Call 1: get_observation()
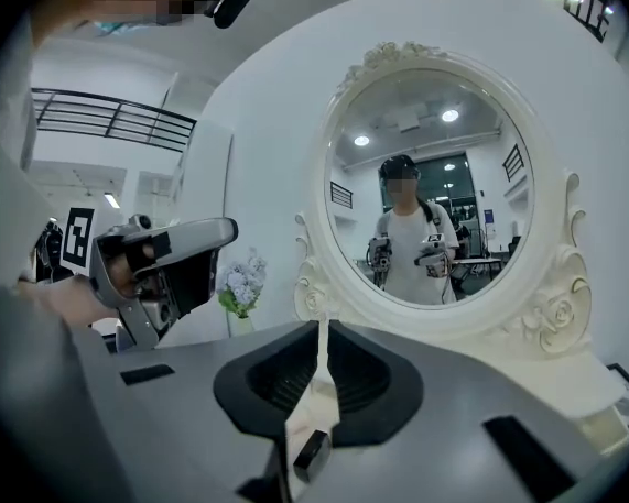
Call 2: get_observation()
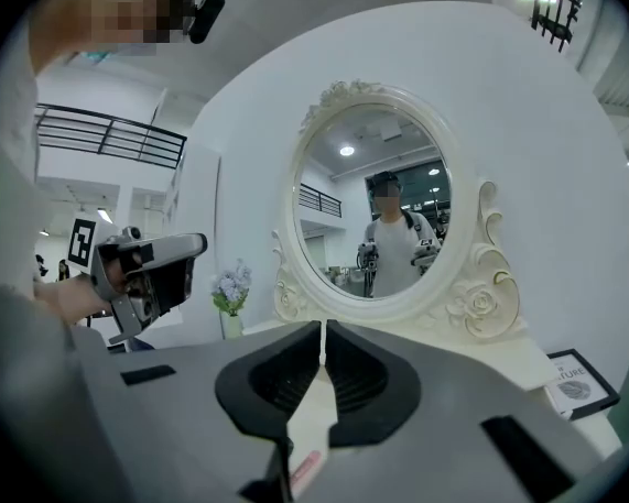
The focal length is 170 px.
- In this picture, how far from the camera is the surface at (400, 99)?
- About 11.6 inches.
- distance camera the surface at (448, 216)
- Roughly 11.1 inches.
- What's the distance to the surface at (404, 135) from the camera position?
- The depth is 13.5 inches.
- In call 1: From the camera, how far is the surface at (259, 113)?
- It's about 27.7 inches away.
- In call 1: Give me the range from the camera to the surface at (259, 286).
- Somewhere near 17.6 inches.
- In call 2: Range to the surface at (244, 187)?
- Roughly 31.3 inches from the viewpoint.
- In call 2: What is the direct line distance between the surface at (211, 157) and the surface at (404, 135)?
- ~49.6 inches
